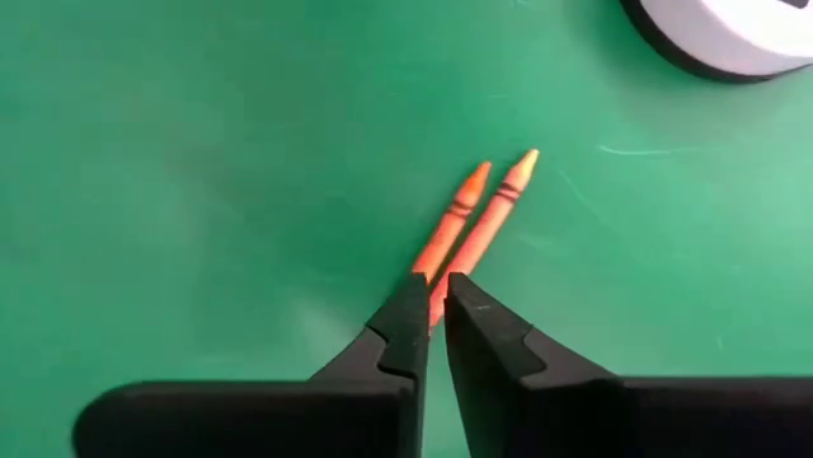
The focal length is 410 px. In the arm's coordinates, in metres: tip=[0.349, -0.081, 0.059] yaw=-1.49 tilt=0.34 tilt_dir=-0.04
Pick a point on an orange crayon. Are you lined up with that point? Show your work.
Orange crayon: at (515, 183)
Where the gripper would land: (424, 269)
Gap right in the image: about 0.037 m
Gap up in the image: about 0.035 m
Image right, in the arm's axes = (cos(yaw), sin(yaw)) = (cos(-1.49), sin(-1.49)) = (0.081, -0.997)
Image up, in the arm's axes = (-sin(yaw), cos(yaw)) = (0.997, 0.081)
Move = gap right * image right + gap up * image up = 0.037 * (0.081, -0.997) + 0.035 * (0.997, 0.081) = (0.038, -0.034) m
New position = tip + move = (0.349, -0.081) + (0.038, -0.034) = (0.387, -0.115) m
Distance to move = sqrt(0.038^2 + (-0.034)^2) = 0.051 m
Lined up (within 0.02 m)? 0.051 >= 0.02, so no
